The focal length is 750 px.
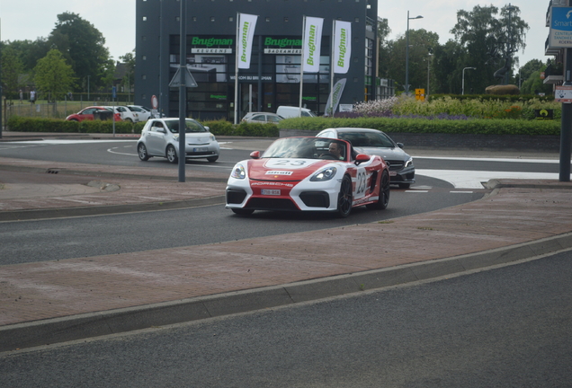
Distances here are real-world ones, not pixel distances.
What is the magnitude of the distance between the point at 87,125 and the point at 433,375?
162ft

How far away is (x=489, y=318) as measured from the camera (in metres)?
5.96

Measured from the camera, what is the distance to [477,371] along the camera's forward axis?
4.55 metres

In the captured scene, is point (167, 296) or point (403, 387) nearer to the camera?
point (403, 387)

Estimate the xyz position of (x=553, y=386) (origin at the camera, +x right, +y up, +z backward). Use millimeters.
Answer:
(1531, -1104, -4270)

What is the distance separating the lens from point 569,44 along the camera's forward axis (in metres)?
17.8

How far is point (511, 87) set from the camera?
201 ft

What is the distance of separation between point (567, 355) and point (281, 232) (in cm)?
613

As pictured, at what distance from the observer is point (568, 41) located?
17.8 meters

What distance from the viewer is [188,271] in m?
7.08

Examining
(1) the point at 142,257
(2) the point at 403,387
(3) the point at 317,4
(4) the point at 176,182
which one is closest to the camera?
(2) the point at 403,387

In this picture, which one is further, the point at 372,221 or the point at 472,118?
the point at 472,118

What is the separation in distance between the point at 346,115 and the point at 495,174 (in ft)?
64.4

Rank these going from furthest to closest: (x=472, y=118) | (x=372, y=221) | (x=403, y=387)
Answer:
(x=472, y=118) > (x=372, y=221) > (x=403, y=387)

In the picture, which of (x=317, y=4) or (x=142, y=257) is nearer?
(x=142, y=257)

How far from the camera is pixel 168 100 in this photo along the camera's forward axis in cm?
6938

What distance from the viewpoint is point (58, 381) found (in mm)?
4320

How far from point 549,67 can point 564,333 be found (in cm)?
4133

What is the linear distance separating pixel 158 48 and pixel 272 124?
2597 centimetres

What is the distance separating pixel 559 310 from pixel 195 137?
829 inches

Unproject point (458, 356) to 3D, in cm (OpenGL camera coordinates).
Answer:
(113, -106, -489)

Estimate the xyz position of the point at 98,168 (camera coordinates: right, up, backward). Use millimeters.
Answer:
(-5367, 734, -21359)

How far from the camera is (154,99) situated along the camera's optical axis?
47.9 m
